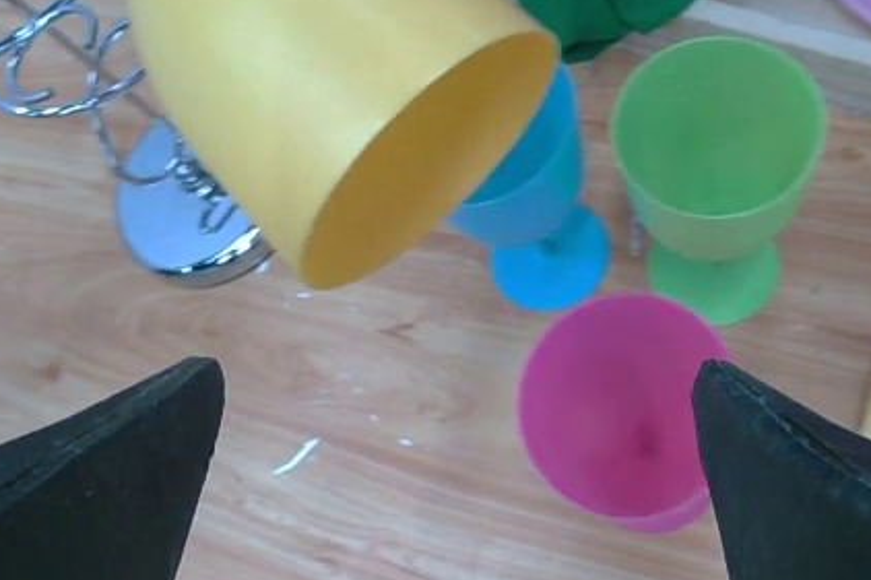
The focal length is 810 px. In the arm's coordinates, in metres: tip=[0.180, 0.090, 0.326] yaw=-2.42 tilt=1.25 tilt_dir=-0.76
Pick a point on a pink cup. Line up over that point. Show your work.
Pink cup: pixel (607, 426)
Where the gripper would land: (587, 489)
Gap right in the image ~ 0.003 m
Gap up in the image ~ 0.034 m
Image right, in the arm's axes = (cos(yaw), sin(yaw)) = (cos(-2.42), sin(-2.42)) = (-0.751, -0.661)
Image up, in the arm's axes = (-sin(yaw), cos(yaw)) = (0.661, -0.751)
Move = gap right * image right + gap up * image up = 0.003 * (-0.751, -0.661) + 0.034 * (0.661, -0.751) = (0.020, -0.028) m
Target = tip + move = (0.180, 0.090) + (0.020, -0.028) = (0.200, 0.062) m
Length of the move = sqrt(0.020**2 + (-0.028)**2) = 0.034 m
Lined up before the move (within 0.02 m)? 0.034 >= 0.02, so no
